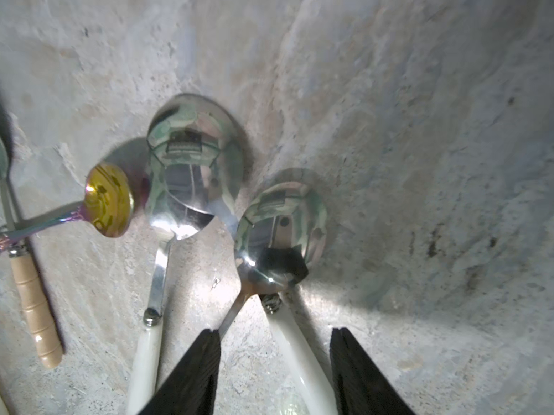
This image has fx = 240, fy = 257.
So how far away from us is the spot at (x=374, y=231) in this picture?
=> About 0.100 meters
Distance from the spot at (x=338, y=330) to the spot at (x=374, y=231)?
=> About 0.039 meters
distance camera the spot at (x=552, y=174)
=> About 0.084 meters
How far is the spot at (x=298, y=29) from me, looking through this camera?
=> About 0.091 meters
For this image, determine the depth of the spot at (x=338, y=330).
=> About 0.093 meters
